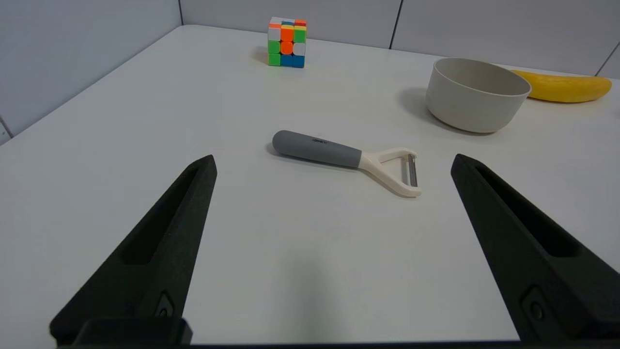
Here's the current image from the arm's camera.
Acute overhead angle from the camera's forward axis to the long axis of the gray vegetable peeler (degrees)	85 deg
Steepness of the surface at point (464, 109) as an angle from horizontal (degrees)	81 deg
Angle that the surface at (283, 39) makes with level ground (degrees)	88 deg
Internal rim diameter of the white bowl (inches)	4 inches
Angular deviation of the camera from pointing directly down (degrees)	50 deg
